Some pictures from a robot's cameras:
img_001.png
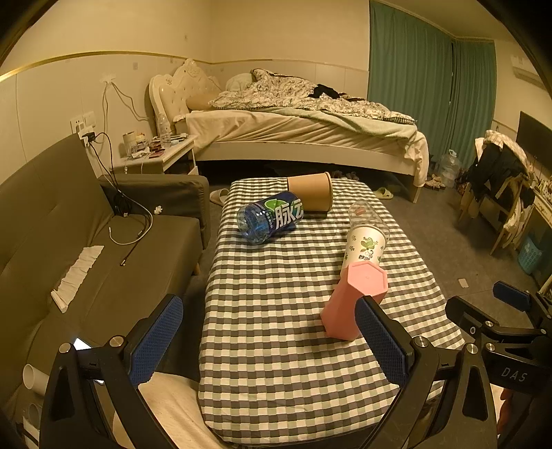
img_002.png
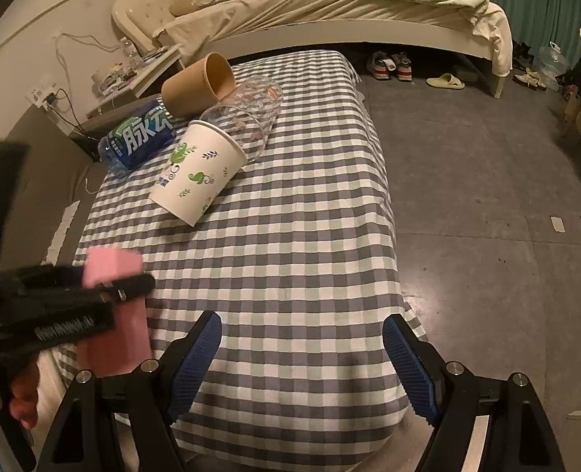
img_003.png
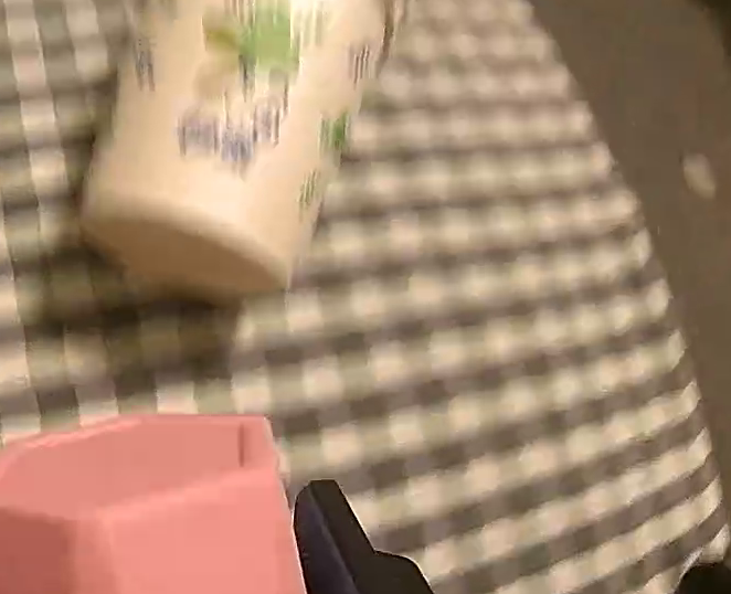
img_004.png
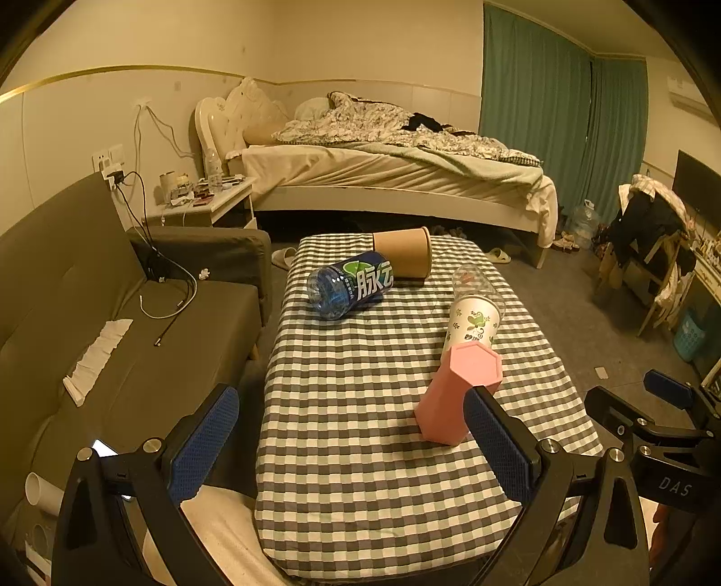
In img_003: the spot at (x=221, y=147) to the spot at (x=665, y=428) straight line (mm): 184
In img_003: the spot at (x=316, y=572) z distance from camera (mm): 96
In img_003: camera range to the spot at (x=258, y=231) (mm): 142
